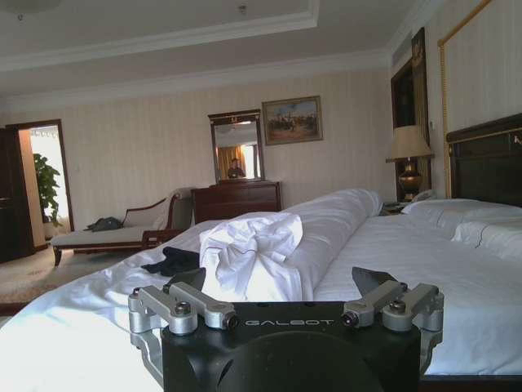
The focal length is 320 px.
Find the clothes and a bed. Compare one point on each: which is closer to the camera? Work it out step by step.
Clothes: at (170, 261), depth: about 123.6 cm
Bed: at (457, 277), depth: about 107.5 cm
Comparison: 107.5 < 123.6
Answer: bed
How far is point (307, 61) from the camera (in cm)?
432.8
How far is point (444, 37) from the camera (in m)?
2.597
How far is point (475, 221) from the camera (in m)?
1.495
